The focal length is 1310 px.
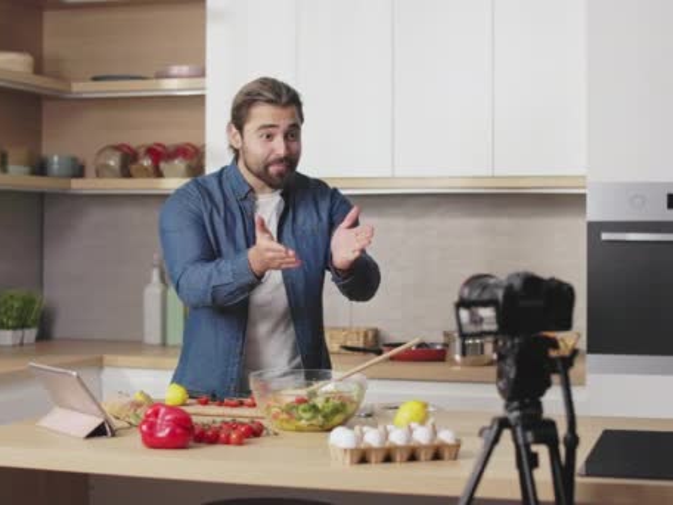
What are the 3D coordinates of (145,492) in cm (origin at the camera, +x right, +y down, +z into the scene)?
(-58, 73, 394)

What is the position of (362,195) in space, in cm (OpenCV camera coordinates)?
(9, -21, 480)

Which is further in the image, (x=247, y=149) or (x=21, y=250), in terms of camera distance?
(x=21, y=250)

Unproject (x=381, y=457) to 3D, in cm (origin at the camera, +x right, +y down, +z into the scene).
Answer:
(8, 36, 232)

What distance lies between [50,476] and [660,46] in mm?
2244

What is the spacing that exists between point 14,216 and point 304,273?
1.94 metres

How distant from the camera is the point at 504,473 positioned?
2.25 meters

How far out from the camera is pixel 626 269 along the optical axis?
13.3 ft

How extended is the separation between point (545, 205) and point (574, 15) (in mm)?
742

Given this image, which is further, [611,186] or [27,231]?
[27,231]

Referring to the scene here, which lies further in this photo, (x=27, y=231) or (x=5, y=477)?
(x=27, y=231)

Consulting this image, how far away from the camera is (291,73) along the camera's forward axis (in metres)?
4.43

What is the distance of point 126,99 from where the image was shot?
5095 mm

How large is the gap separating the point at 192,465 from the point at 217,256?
45.2 inches

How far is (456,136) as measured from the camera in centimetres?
431

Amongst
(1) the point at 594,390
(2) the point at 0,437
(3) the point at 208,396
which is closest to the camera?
(2) the point at 0,437

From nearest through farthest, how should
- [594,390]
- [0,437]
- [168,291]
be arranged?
1. [0,437]
2. [594,390]
3. [168,291]

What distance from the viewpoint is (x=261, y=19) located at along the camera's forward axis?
176 inches

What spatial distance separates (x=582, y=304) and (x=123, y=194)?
1.81 metres

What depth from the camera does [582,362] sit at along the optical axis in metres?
4.16

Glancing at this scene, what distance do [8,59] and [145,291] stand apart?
3.22ft

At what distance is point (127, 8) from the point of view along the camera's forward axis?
508 cm

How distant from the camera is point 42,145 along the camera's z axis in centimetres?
515
